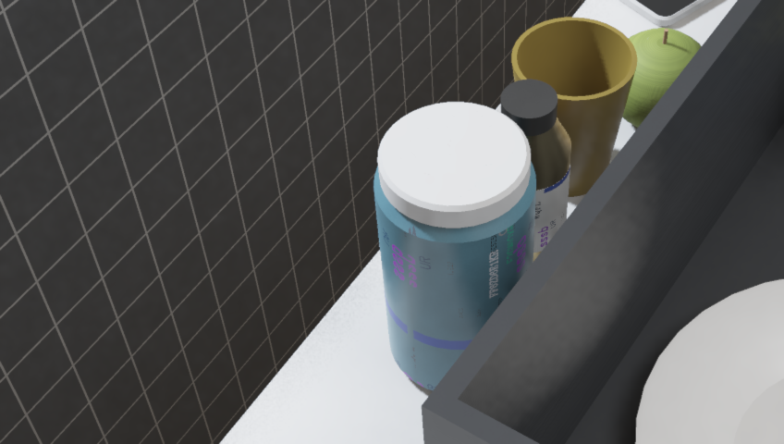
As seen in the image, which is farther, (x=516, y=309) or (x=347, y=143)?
(x=347, y=143)

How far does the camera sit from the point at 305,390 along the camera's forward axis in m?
0.682

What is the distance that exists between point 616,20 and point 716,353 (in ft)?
0.969

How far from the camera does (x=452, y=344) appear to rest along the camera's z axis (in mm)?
633

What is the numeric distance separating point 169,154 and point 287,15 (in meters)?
0.181

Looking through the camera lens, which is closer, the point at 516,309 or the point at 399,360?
the point at 516,309

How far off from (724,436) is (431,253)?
18.7 cm

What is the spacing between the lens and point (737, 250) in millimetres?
725

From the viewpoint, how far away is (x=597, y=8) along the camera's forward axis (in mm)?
879

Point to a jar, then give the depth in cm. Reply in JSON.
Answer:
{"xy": [450, 228], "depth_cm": 57.3}

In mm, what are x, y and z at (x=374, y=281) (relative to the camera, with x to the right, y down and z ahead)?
(-10, 35, 729)

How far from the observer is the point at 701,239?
28.51 inches

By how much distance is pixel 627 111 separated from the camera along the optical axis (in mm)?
772

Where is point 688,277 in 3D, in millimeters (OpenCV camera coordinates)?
(169, 31, 714)

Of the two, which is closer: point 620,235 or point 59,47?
point 620,235

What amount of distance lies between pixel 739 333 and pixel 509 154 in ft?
0.599

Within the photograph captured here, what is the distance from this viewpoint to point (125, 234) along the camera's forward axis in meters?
1.071

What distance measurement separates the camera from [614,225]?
55.7 centimetres
